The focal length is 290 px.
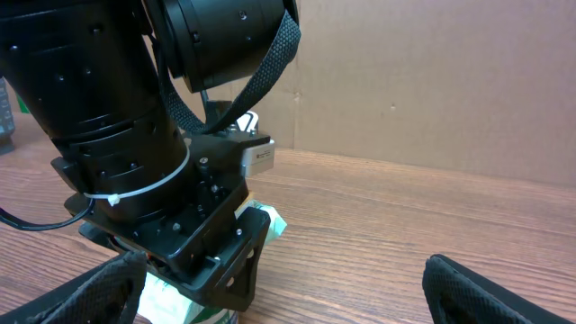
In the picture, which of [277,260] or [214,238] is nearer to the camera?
[214,238]

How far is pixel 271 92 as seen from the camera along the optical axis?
0.618 meters

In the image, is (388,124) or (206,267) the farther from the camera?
(388,124)

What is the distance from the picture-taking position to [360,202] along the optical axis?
1.517 ft

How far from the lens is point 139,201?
0.483 ft

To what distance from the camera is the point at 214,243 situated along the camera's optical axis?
0.162 m

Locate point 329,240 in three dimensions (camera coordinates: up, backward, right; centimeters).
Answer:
(-10.4, -38.1, 5.8)

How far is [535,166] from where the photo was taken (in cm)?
52.7

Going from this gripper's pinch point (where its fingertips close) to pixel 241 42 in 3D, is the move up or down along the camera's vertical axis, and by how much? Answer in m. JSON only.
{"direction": "up", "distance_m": 0.088}

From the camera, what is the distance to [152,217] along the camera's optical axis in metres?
0.155

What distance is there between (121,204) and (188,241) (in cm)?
3.9

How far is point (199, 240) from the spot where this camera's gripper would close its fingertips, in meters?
0.071

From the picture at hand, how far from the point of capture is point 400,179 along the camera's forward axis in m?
0.538

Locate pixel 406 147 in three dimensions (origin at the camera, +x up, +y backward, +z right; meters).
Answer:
(0.027, -0.580, 0.241)

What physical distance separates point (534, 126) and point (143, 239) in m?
0.626

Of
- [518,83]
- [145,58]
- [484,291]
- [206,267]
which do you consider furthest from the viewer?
[518,83]

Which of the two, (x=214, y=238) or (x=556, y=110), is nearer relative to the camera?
(x=214, y=238)

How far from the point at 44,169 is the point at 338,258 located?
550 millimetres

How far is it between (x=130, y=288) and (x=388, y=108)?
551 millimetres

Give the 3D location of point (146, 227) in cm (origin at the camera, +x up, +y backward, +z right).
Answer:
(-3.5, -15.4, -7.4)

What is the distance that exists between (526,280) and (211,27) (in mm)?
415

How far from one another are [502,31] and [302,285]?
498 mm

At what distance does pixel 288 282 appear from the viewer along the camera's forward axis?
318 millimetres

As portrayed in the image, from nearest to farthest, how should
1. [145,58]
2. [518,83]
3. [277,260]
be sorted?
[145,58], [277,260], [518,83]

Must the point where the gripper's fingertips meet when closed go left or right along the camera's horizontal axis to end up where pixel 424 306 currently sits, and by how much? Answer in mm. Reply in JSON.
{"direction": "right", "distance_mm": 142}

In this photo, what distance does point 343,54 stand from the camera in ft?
1.792

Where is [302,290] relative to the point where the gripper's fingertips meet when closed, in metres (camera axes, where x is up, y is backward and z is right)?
(-0.102, -0.214, 0.019)
